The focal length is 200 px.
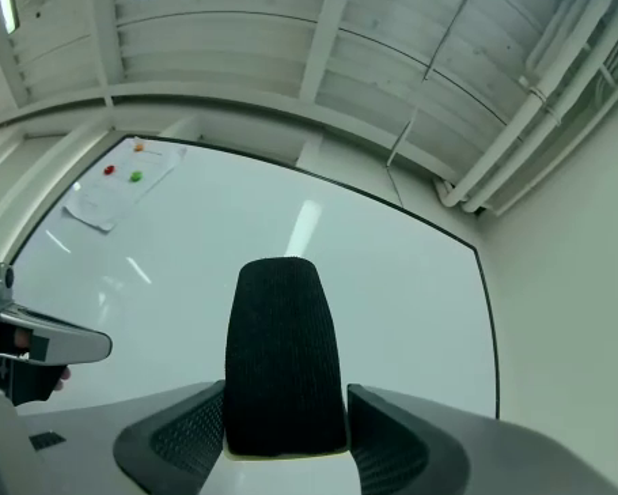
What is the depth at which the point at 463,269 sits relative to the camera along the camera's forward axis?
0.533 metres

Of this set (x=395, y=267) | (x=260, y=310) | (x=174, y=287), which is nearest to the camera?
(x=260, y=310)

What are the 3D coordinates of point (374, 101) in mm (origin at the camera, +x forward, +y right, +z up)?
(1357, 487, 1076)

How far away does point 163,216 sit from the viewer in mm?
344

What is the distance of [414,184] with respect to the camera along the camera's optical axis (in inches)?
59.92

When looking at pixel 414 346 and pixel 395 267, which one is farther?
pixel 395 267

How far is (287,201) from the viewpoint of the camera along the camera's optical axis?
0.457m

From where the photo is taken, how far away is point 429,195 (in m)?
1.511

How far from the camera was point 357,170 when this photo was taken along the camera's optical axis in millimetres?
1347

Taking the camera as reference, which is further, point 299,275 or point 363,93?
point 363,93

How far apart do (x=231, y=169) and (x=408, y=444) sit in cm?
54.6

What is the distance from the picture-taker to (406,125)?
4.245 feet

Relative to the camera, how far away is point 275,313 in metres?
0.101

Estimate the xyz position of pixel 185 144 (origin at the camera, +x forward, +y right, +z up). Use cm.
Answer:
(49.4, -33.6, 29.8)

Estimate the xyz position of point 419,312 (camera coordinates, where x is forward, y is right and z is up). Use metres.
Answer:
(0.394, 0.234, -0.129)

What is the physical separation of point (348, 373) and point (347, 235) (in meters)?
0.277

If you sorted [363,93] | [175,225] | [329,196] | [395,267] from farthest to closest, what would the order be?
[363,93] → [329,196] → [395,267] → [175,225]

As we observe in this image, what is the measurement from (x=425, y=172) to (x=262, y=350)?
2.004m

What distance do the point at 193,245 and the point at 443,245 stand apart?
643 mm

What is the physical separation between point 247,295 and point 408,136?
5.891 ft

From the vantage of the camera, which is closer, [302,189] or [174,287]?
[174,287]

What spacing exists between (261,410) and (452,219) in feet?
5.868

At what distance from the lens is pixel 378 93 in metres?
1.310
